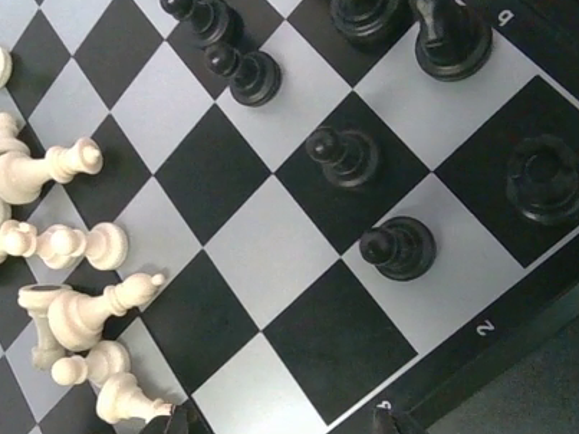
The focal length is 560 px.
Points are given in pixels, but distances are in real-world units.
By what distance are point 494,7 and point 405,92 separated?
0.090 ft

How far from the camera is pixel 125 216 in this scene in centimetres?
18.5

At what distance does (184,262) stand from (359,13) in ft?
0.282

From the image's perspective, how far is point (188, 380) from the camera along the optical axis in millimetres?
166

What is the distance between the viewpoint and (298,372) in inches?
5.90

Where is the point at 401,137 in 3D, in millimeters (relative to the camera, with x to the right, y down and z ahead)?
(28, -20, 144)

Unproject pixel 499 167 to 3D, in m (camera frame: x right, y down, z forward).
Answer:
(0.048, -0.011, 0.133)

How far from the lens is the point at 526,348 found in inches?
5.03

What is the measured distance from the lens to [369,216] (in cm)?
14.6

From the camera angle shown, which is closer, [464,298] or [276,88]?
[464,298]

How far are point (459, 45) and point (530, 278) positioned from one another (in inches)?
2.14

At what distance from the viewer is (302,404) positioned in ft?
0.486

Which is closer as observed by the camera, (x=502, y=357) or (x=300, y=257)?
(x=502, y=357)

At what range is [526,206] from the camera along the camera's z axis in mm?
124

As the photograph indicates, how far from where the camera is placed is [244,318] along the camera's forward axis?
0.159 m

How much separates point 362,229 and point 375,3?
5.6cm

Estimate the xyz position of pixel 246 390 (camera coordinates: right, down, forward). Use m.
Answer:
(-0.012, 0.049, 0.156)

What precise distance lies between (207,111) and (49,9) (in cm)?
9.2

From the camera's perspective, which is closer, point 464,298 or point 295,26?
point 464,298

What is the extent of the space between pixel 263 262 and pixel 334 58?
59 millimetres

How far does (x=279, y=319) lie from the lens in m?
0.154
